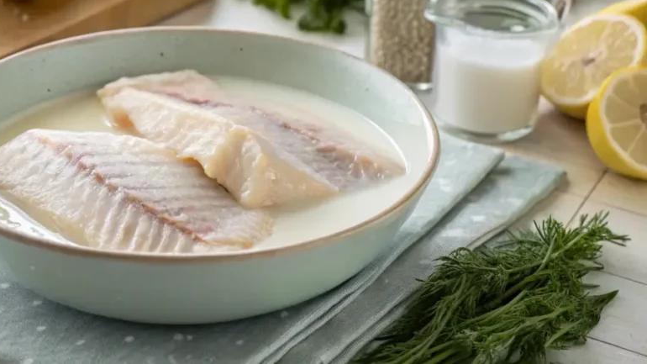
The nearer to the camera, of the glass jar of milk at (491,58) and the raw white fish fillet at (244,140), is the raw white fish fillet.
Looking at point (200,163) and point (533,10), the one further back is point (533,10).
The camera is separated from point (201,266) by seventy-two centimetres.
The depth of point (417,280) is eighty centimetres.
Measured in 3D, the distance from the raw white fish fillet at (244,140) to the glass jar of milk at (491,58) is nineteen centimetres.
Measured point to point, point (533,10) and point (201,266) are thirty centimetres apart.
